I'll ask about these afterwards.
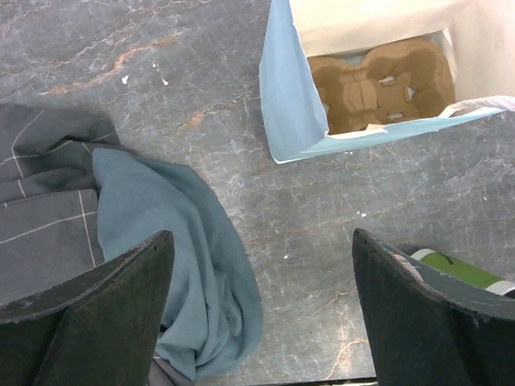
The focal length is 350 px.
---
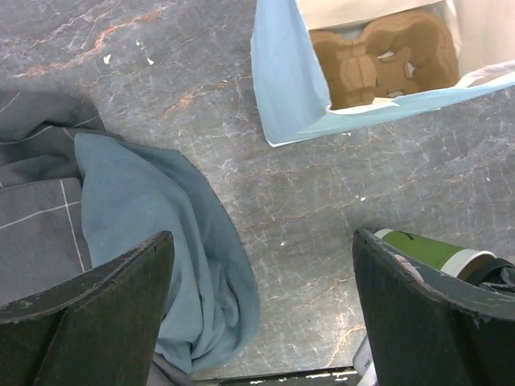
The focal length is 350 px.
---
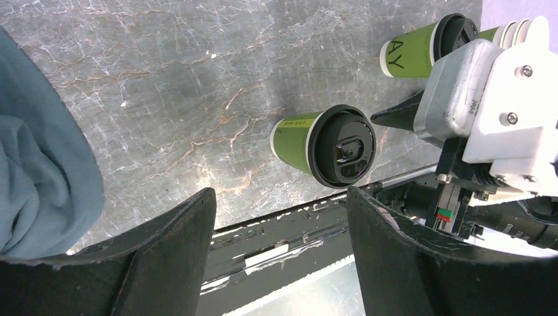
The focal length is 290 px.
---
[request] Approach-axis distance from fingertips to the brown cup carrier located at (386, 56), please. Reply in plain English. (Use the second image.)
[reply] 0.303 m or so.
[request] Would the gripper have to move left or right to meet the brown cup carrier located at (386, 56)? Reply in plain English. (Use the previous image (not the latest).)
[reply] The brown cup carrier located at (386, 56)? right.
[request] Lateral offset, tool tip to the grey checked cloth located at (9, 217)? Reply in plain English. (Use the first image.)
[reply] Around 0.242 m left.
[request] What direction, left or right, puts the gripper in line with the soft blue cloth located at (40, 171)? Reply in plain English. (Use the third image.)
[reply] Going by the photo, left.
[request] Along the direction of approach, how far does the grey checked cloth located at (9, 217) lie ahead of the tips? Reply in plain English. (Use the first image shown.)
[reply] Close to 0.113 m.
